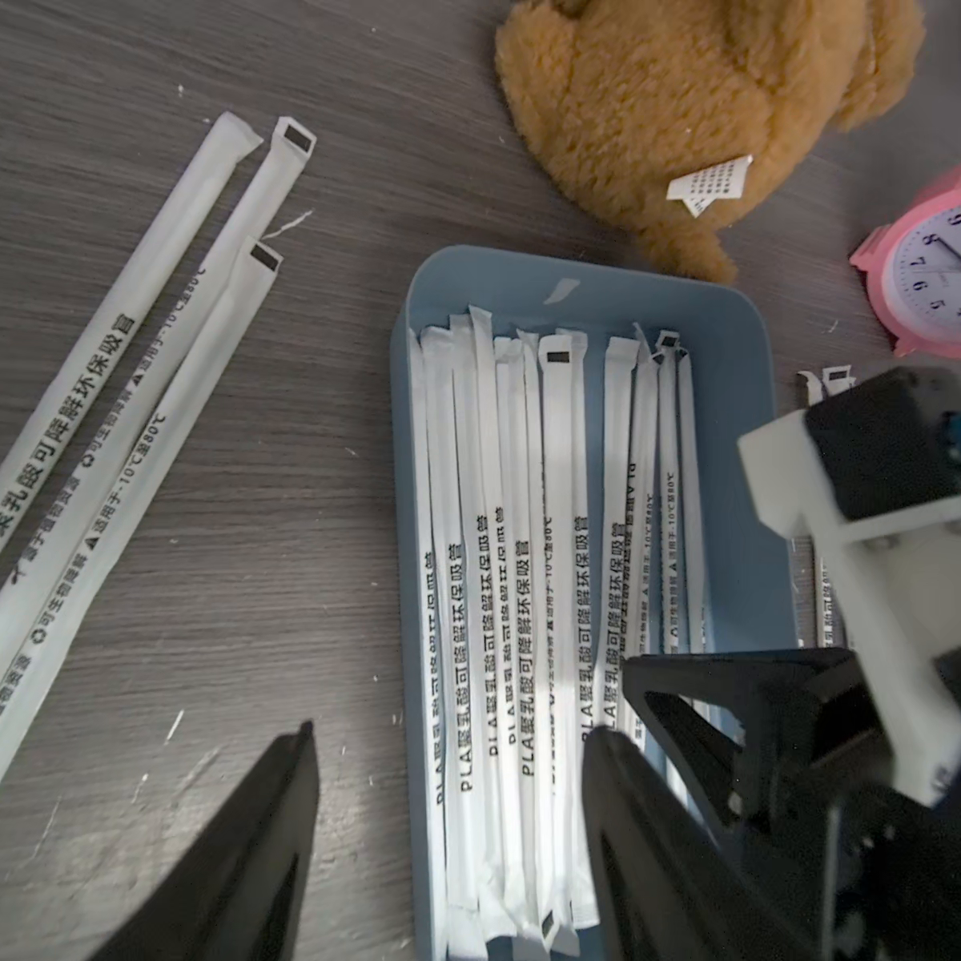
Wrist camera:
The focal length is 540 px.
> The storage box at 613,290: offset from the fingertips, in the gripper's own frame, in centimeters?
right 7.6, up 4.6 and forward 17.9
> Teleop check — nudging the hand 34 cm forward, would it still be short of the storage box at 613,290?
nope
